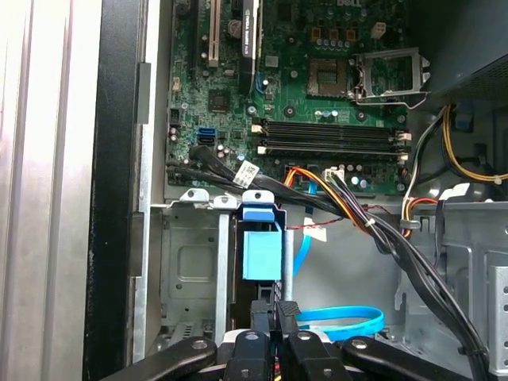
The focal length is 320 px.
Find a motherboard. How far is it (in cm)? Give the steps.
Location: (282, 83)
Endpoints: (169, 91), (404, 98)
Size in pixels = sqrt((404 - 169)**2 + (98 - 91)**2) = 235 px
Real size ~ 23.9 cm
Distance = focal length * real size / size in pixels = 320 * 23.9 / 235 = 32.5 cm
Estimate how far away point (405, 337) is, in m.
0.323
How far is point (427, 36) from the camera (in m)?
0.312
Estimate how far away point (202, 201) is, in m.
0.171
